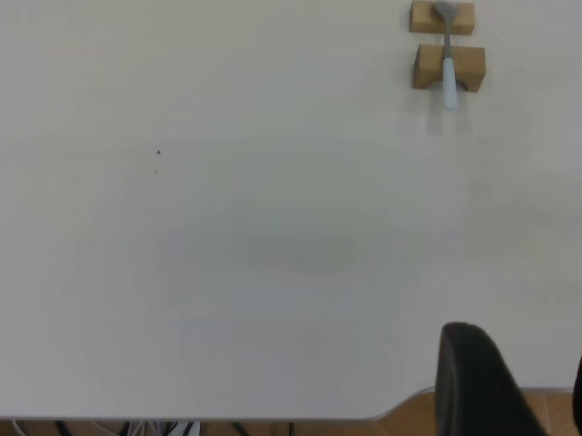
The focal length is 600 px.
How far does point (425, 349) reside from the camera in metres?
0.466

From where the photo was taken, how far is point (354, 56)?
1.951 ft

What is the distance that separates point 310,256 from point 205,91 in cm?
19.8

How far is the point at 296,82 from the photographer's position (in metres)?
0.582

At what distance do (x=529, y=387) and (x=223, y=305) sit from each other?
243 mm

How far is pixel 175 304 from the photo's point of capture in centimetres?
48.6

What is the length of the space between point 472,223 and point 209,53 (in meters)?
0.300

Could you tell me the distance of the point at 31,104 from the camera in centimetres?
57.6

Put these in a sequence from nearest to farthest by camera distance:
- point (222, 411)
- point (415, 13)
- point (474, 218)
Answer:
point (222, 411) < point (474, 218) < point (415, 13)

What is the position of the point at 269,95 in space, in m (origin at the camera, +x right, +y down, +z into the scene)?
(-0.020, -0.116, 0.576)

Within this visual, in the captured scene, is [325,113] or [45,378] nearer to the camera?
[45,378]

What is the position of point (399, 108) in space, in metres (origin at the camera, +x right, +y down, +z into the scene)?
(0.102, -0.103, 0.566)

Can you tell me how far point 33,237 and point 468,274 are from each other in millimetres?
363

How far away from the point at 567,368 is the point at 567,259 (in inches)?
3.61

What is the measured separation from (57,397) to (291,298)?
0.191 m

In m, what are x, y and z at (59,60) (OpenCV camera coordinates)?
(-0.224, -0.153, 0.599)

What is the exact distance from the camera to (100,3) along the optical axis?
630 mm

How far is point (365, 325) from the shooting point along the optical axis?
47.5 centimetres

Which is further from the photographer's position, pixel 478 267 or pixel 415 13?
pixel 415 13

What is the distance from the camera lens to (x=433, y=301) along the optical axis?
48.3 cm

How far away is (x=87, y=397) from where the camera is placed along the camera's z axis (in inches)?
17.95

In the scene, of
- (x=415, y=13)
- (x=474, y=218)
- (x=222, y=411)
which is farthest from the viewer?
(x=415, y=13)

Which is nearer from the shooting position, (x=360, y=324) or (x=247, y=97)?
(x=360, y=324)
